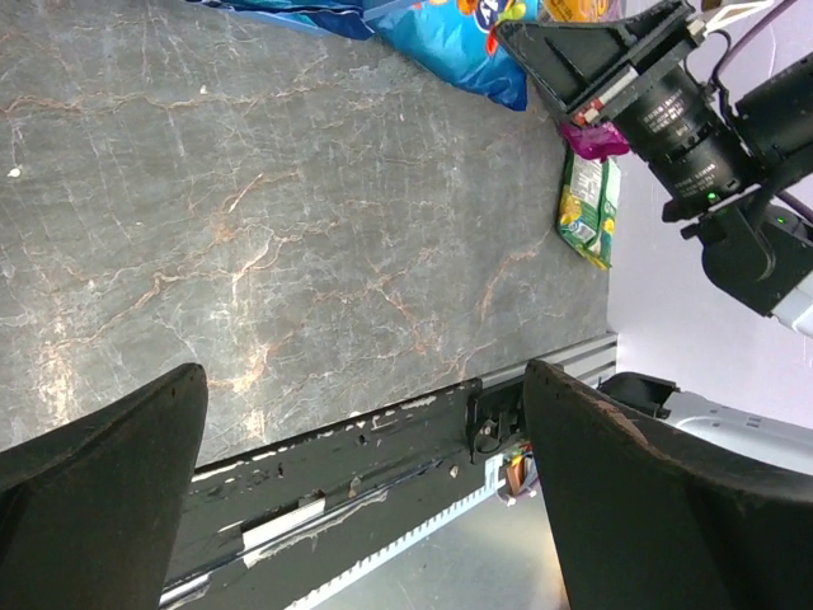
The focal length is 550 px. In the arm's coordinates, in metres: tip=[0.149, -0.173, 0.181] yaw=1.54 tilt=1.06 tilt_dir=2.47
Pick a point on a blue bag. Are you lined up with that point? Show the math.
Blue bag: pixel (437, 31)
Where the gripper would land if lowered vertically: (103, 318)
Gap right in the image ~ 0.214 m
Gap up in the image ~ 0.183 m
Image right, in the arm's axes = (cos(yaw), sin(yaw)) = (cos(1.54), sin(1.54)) = (0.031, 1.000)
Image up, in the arm's axes = (-sin(yaw), cos(yaw)) = (-1.000, 0.031)
Move = gap right * image right + gap up * image up = 0.214 * (0.031, 1.000) + 0.183 * (-1.000, 0.031) = (-0.176, 0.220) m
New position = tip + move = (0.149, -0.173) + (-0.176, 0.220) = (-0.027, 0.047) m
Length of the move = sqrt((-0.176)**2 + 0.220**2) = 0.282 m
Lined up (within 0.02 m)? 0.282 >= 0.02, so no
